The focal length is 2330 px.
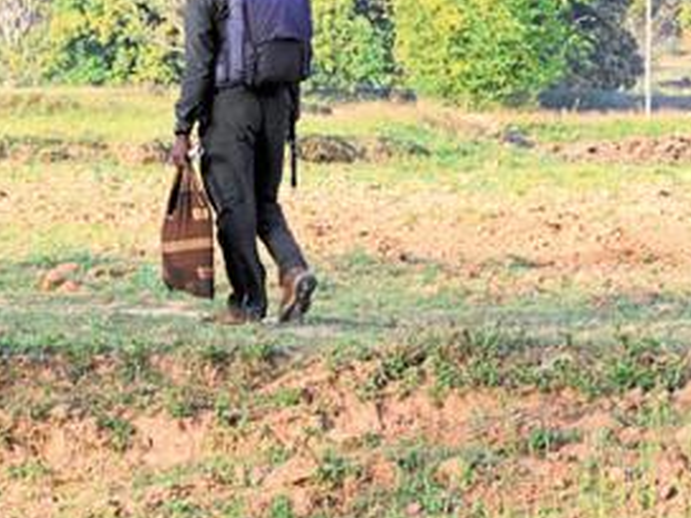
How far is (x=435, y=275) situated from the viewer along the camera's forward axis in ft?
45.9

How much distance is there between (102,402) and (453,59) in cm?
3996

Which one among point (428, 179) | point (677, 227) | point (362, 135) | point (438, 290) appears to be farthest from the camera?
point (362, 135)

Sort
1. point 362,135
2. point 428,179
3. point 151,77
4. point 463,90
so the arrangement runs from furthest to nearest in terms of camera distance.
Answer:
1. point 151,77
2. point 463,90
3. point 362,135
4. point 428,179

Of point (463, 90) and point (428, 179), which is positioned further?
point (463, 90)

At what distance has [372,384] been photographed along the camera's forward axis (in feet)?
30.2

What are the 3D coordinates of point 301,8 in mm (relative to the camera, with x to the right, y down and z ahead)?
(-200, -1126, 10512)

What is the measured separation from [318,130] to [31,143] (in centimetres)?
413

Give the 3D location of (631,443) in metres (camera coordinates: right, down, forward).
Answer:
(1.04, 0.67, 8.46)

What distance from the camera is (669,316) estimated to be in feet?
38.8

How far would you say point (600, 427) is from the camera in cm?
862

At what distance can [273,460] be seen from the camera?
8.74m

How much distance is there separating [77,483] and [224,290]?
4.50 meters

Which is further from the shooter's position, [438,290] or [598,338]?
[438,290]

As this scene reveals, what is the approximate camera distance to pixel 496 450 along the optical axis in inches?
336

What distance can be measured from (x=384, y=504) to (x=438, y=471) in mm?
274

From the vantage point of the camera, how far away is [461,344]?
9.51m

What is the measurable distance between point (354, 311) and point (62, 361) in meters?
2.84

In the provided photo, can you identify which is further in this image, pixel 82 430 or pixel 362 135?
pixel 362 135

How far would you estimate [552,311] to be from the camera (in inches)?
480

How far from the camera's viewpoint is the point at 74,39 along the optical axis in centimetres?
6230

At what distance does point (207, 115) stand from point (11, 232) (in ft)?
21.6

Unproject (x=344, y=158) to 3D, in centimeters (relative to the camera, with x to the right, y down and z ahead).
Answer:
(-1, -111, 2582)
